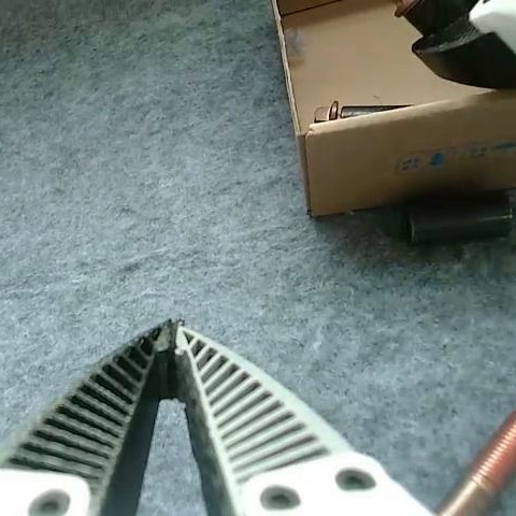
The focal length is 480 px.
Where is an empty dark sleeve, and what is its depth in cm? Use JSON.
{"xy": [459, 220], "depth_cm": 17.6}
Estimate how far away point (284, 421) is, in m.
0.092
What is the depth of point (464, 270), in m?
0.181
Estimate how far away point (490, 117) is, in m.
0.162
